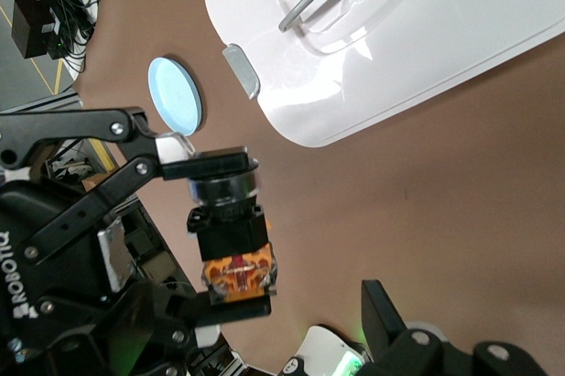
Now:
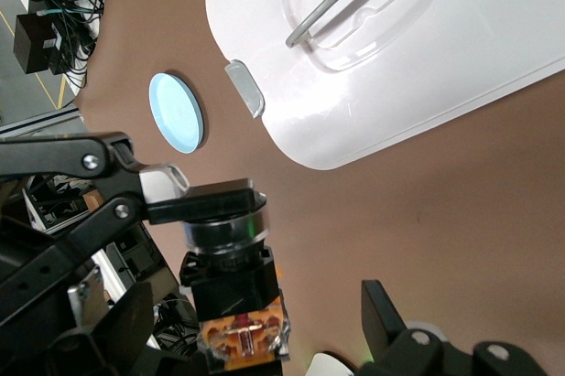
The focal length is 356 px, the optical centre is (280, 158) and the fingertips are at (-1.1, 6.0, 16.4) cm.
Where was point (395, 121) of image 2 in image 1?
[381, 99]
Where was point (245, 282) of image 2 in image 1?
[240, 230]
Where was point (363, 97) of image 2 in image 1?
[350, 78]
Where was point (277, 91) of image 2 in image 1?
[271, 74]
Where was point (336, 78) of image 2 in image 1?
[325, 60]
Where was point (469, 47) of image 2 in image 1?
[444, 30]
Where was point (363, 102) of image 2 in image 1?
[350, 82]
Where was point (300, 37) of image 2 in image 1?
[292, 22]
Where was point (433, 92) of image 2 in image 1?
[413, 72]
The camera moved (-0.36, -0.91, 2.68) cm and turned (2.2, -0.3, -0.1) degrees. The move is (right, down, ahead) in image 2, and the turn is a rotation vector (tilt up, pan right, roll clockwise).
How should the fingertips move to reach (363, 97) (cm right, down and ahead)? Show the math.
Same point in image 1: (350, 78)
Lens distortion: small
Without the rotation = (350, 78) rotated by (-2.2, 0.3, 0.1) degrees = (352, 92)
Disparity in x = 352 - 363 = -11 px
Pixels from centre = 352 - 280 = 72 px
Depth = (focal length · move right - pixels from centre · move ahead) / disparity = (356 · (-0.36) - 72 · 2.68) / (-11) = (-128.16 - 192.96) / (-11) = -321.12 / (-11) = 29.2 cm
Right of the camera = (x - centre x) · depth / focal length = (363 - 280) · 29.2 / 356 = 6.8 cm
Down from the camera = (y - centre y) · depth / focal length = (97 - 158) · 29.2 / 356 = -5.0 cm
From the fingertips = (right, down, depth) - fingertips = (6.8, -5.0, 29.2) - (-1.1, 6.0, 16.4) = (7.9, -11.0, 12.8) cm
Between the fingers? no
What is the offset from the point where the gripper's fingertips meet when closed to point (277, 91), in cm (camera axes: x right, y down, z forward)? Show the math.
Same point in image 1: (271, 74)
Lens distortion: small
Without the rotation = (271, 74) rotated by (-2.2, 0.3, 0.1) degrees = (273, 88)
Disparity in x = 273 - 277 = -4 px, too small to triangulate
Depth by eye ≈ 35.5 cm
Right of the camera = (x - centre x) · depth / focal length = (277 - 280) · 35.5 / 356 = -0.3 cm
Down from the camera = (y - centre y) · depth / focal length = (91 - 158) · 35.5 / 356 = -6.7 cm
From the fingertips = (right, down, depth) - fingertips = (-0.3, -6.7, 35.5) - (-1.1, 6.0, 16.4) = (0.8, -12.7, 19.1) cm
Between the fingers? no
